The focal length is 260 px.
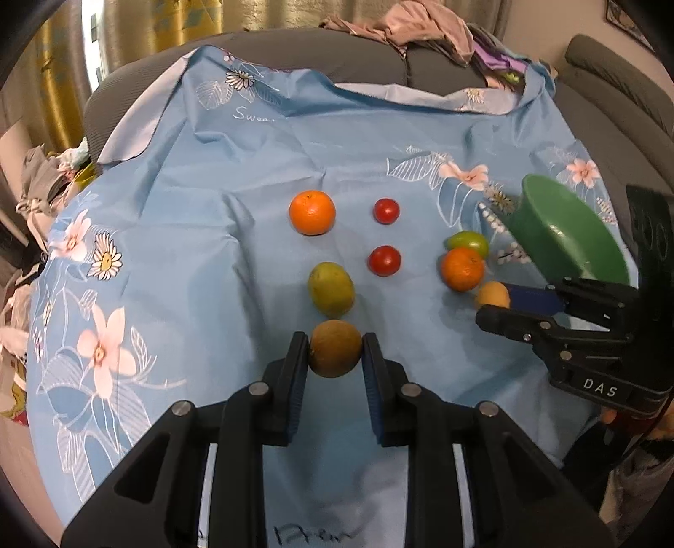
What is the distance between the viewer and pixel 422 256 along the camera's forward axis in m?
0.254

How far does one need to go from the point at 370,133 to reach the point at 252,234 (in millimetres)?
297

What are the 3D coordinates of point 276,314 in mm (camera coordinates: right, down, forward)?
(-50, 32, 202)

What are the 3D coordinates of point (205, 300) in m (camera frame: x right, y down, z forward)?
(-0.107, 0.020, 0.189)

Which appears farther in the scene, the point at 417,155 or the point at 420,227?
the point at 417,155

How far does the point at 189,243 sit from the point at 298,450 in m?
0.192

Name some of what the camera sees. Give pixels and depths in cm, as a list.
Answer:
- blue floral cloth (202, 262): 20.0 cm
- brownish round fruit (335, 358): 11.0 cm
- yellow-green fruit (331, 295): 18.8 cm

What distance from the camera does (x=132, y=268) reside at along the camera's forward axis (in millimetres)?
205

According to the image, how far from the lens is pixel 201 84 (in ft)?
1.087

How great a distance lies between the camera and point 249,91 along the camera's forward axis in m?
0.388

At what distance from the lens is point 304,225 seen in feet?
0.780

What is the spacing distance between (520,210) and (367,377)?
26.6 centimetres

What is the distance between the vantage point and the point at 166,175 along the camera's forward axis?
11.59 inches

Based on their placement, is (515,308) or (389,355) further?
(389,355)

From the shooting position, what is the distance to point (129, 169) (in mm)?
297

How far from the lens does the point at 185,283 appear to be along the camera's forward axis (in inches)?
7.91

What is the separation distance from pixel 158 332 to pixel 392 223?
25.8cm

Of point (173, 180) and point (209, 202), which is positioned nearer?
point (209, 202)
